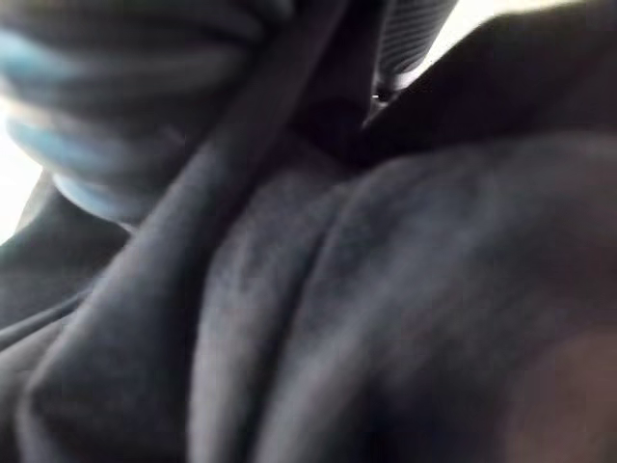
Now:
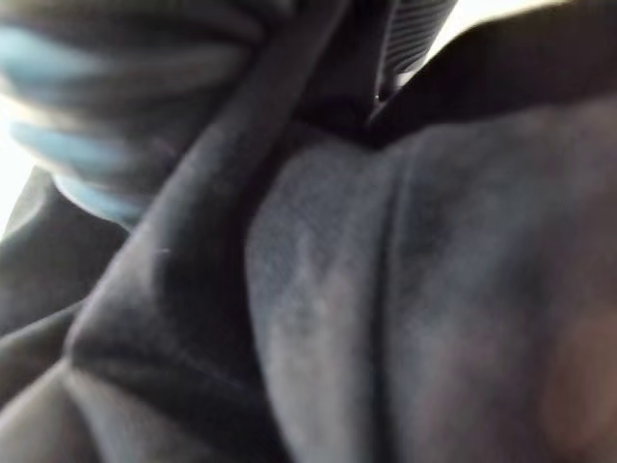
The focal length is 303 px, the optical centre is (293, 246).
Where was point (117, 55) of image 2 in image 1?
on the gripper
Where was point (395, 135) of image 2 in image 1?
on the gripper
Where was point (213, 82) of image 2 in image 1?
on the gripper
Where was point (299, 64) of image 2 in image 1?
on the gripper
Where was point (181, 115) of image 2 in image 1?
on the gripper
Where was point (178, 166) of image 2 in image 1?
on the gripper
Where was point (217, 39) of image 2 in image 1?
on the gripper
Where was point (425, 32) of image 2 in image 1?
on the gripper
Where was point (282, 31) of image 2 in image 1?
on the gripper
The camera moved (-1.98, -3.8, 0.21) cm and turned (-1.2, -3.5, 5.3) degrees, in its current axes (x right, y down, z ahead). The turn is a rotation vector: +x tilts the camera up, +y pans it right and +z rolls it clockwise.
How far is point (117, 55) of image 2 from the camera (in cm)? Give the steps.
Same point in image 1: it moves with the camera, so can't triangulate
Depth: about 5.1 cm
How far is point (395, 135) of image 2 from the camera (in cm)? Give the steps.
Same point in image 1: it moves with the camera, so can't triangulate
Depth: about 7.0 cm
